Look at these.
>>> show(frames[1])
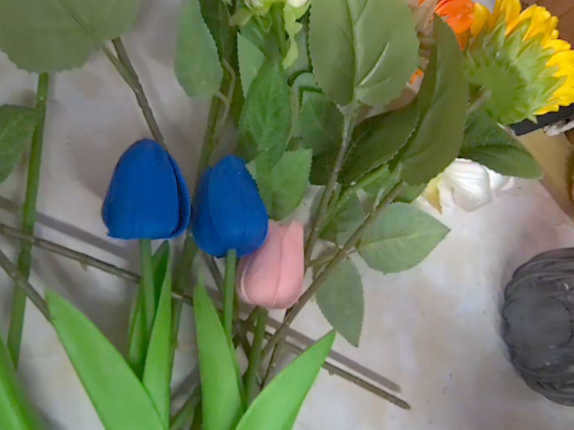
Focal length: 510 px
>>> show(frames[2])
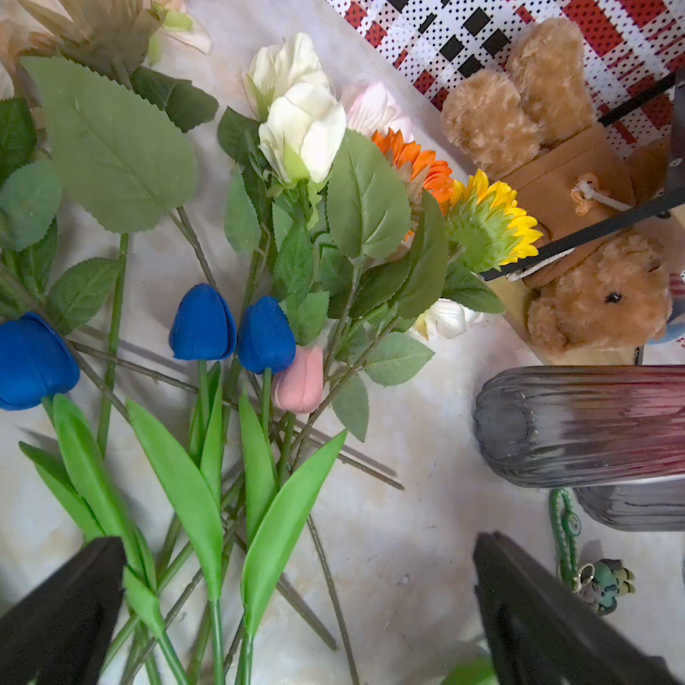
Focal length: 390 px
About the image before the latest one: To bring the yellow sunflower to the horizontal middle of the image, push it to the left.
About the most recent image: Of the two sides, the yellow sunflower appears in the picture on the right.
